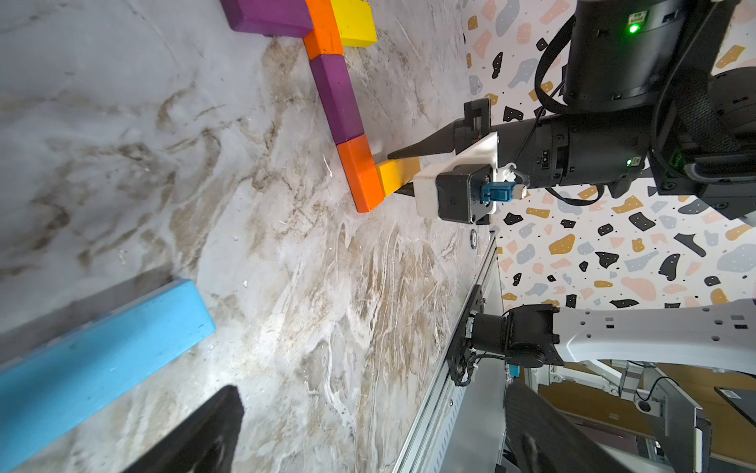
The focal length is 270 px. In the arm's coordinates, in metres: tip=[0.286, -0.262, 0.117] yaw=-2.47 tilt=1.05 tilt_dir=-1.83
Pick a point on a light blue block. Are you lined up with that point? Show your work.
Light blue block: pixel (94, 352)
Going straight down, the gripper lands at: (229, 346)
Error right in the image: about -0.058 m
Error up in the image: about 0.013 m (measured in the arm's xy plane; from this camera angle, the point appears below the landing spot)
Image right, in the arm's axes = (cos(yaw), sin(yaw)) = (cos(-2.47), sin(-2.47)) = (-0.783, -0.622)
Image up, in the arm's axes = (-sin(yaw), cos(yaw)) = (0.622, -0.783)
Move = error right * image right + error up * image up = -0.058 * (-0.783, -0.622) + 0.013 * (0.622, -0.783) = (0.054, 0.026) m
Goal = tip + move = (0.286, -0.262) + (0.054, 0.026) = (0.340, -0.236) m
Length of the move = sqrt(0.054^2 + 0.026^2) = 0.060 m
Lined up (within 0.02 m)? 0.060 >= 0.02, so no
